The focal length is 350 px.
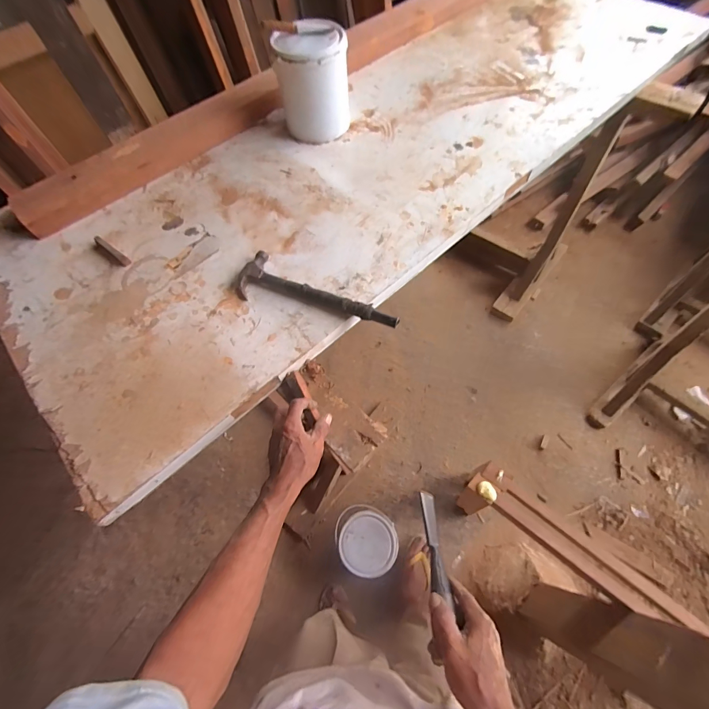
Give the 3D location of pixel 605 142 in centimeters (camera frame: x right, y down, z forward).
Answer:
(85.2, -71.9, 119.4)

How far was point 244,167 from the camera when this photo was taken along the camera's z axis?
0.899m

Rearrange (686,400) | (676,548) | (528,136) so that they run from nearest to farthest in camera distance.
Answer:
(528,136) < (676,548) < (686,400)

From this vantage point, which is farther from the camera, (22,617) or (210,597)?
(22,617)

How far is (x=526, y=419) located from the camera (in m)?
1.407

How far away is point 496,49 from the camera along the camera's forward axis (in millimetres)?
1103

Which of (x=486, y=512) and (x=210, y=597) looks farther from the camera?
(x=486, y=512)

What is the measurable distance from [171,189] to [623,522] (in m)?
1.739

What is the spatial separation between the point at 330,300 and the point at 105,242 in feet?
1.805

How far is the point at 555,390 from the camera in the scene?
4.827 feet

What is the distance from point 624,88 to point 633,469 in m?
1.241

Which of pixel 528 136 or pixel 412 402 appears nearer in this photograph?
pixel 528 136

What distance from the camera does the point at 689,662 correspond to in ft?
1.715

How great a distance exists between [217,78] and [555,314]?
1.870 metres

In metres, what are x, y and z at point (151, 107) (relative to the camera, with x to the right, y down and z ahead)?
(-0.972, -1.181, 1.682)

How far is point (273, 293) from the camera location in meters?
0.699

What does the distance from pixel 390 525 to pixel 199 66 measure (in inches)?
86.26

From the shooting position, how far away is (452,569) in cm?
121.9

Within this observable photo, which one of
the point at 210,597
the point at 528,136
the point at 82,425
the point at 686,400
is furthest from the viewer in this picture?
the point at 686,400

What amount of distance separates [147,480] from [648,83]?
5.190ft

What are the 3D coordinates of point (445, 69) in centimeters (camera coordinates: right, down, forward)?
(27.6, -87.0, 107.4)

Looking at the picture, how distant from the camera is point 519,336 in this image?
5.240 ft

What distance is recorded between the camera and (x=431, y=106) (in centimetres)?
98.5
